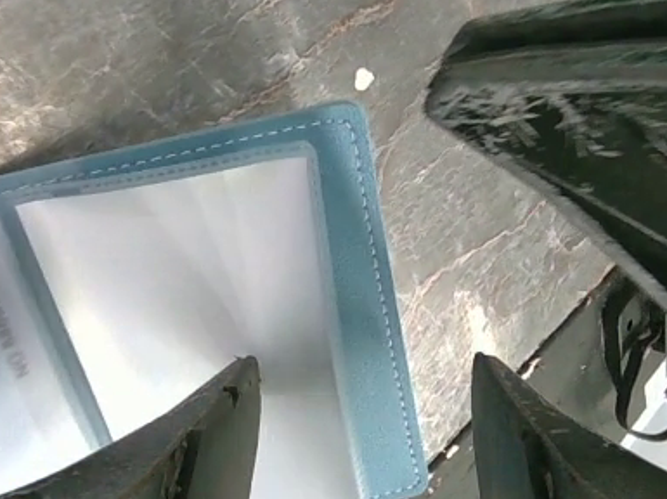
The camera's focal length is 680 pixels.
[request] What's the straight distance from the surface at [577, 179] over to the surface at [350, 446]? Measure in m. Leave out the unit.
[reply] 0.073
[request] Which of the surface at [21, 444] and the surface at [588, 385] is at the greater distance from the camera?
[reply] surface at [588, 385]
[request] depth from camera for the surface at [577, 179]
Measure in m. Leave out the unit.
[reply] 0.129
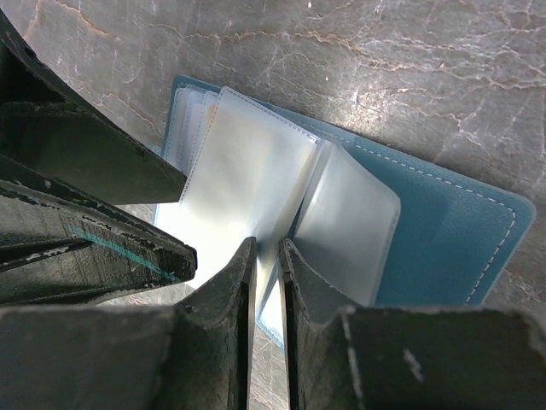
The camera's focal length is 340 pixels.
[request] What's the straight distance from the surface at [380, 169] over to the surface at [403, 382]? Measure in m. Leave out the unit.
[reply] 0.104
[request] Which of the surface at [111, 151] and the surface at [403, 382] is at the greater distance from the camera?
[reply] surface at [111, 151]
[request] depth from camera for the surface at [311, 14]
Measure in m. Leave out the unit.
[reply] 0.129
